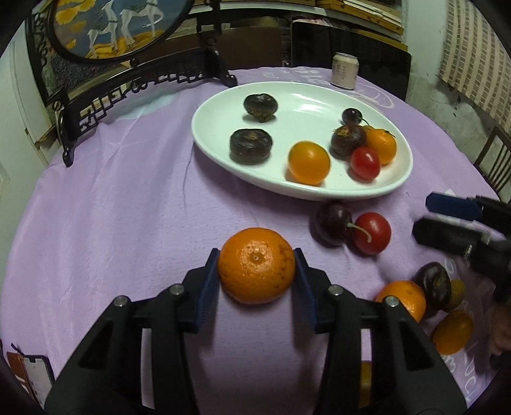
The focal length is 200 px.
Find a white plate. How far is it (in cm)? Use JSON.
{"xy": [309, 111], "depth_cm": 26.6}
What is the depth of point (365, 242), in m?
0.116
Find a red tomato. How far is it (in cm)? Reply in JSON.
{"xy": [364, 159], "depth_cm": 15.2}
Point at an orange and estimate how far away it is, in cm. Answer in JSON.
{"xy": [256, 260], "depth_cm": 9.6}
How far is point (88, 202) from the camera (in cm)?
16.3
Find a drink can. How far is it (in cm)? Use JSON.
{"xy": [345, 65], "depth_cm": 33.9}
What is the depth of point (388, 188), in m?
0.123
